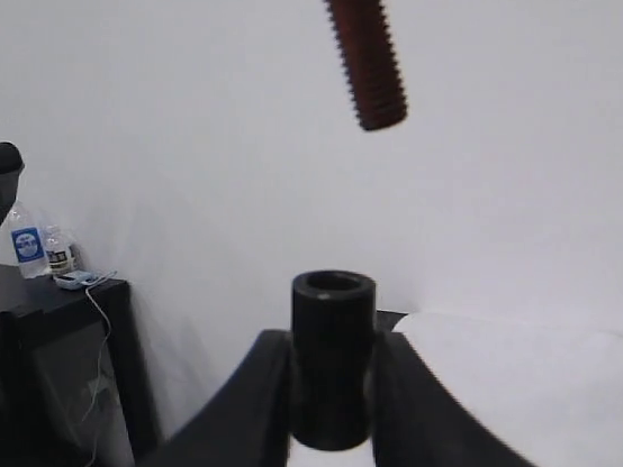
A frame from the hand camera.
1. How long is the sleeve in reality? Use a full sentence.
The longest side of the sleeve is approximately 3.5 cm.
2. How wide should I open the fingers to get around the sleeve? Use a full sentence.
In reality, the sleeve is 1.5 cm wide.
